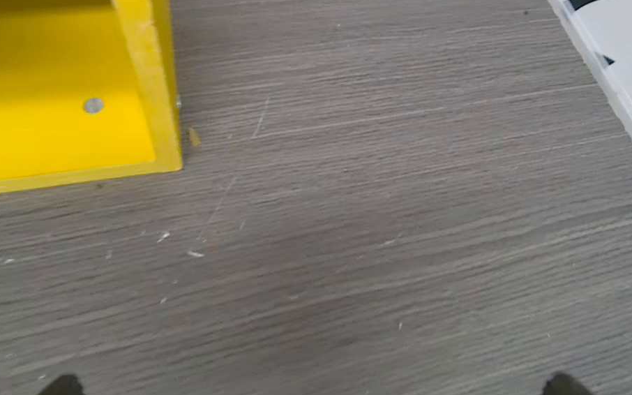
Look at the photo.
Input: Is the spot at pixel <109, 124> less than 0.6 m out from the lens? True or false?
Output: true
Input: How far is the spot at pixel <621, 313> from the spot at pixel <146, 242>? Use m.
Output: 0.249 m
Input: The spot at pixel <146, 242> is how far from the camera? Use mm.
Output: 237 mm
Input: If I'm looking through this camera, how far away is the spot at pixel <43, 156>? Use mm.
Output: 234 mm
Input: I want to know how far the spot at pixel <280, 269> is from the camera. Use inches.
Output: 9.5 in
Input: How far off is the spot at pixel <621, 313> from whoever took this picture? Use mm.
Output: 259 mm
